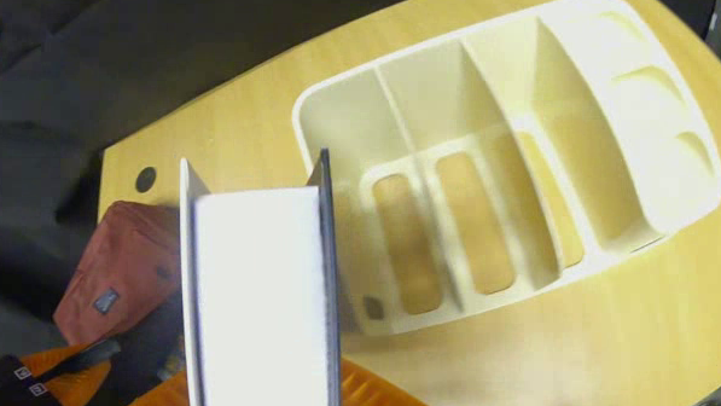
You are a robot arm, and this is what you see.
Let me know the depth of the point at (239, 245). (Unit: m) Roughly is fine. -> approximately 0.10 metres
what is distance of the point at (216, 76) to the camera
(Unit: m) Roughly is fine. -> approximately 0.58 metres
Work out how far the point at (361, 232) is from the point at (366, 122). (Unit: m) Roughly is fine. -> approximately 0.14 metres
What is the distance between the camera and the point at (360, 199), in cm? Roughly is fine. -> approximately 45 centimetres
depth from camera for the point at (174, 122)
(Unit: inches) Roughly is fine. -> approximately 25 inches
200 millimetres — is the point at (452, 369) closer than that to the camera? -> no
